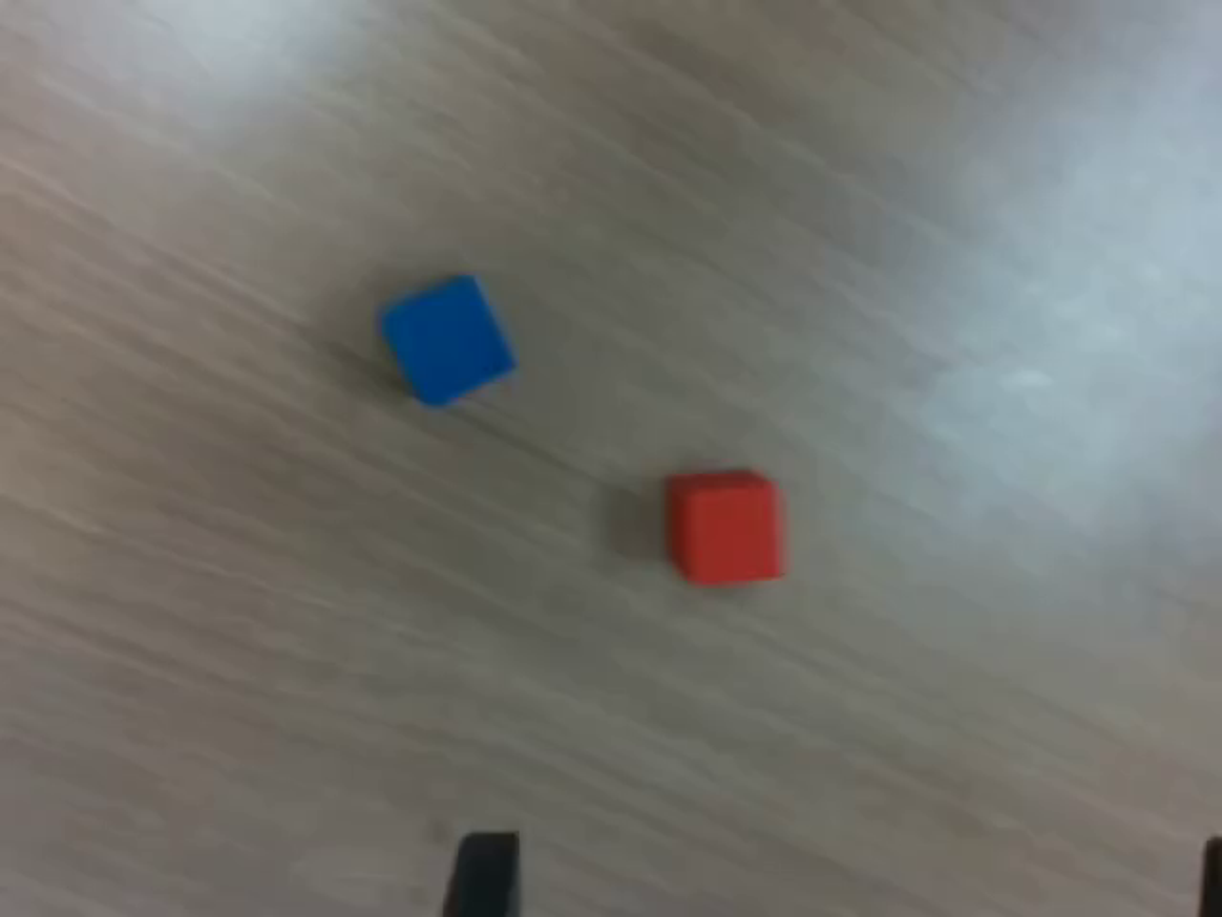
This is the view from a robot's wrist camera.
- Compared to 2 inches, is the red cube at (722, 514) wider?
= No.
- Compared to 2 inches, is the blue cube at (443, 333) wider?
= No.
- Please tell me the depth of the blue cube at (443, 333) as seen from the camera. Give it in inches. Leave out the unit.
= 11.0
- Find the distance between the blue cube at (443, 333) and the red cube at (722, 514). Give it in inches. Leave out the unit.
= 3.3
